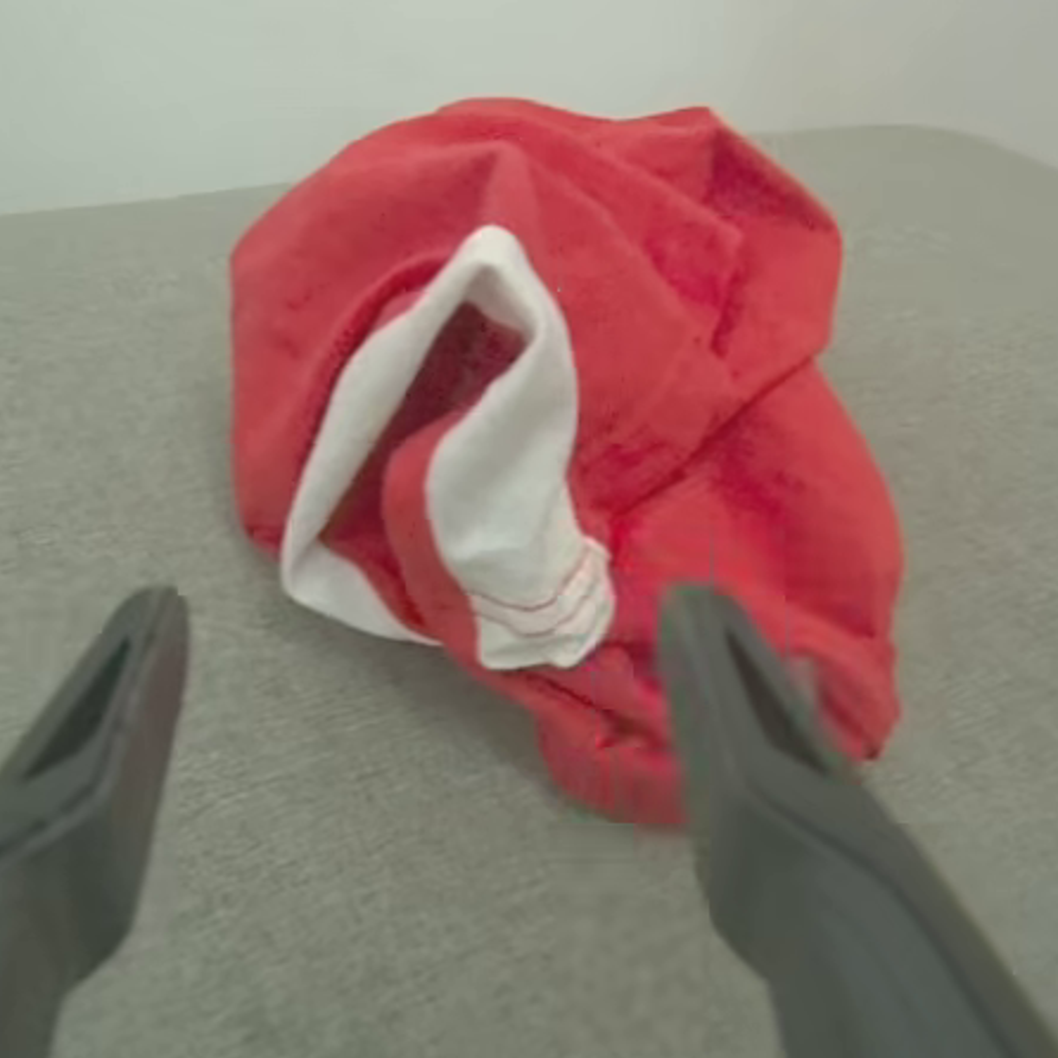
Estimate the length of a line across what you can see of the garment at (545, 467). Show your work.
Real size ≈ 14.5 cm
Edges: (246, 528), (844, 408)
Apparent size = sqrt((844 - 246)^2 + (528 - 408)^2) = 610 px
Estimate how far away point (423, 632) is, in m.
0.235
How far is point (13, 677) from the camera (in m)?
0.236
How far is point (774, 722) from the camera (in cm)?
8.9
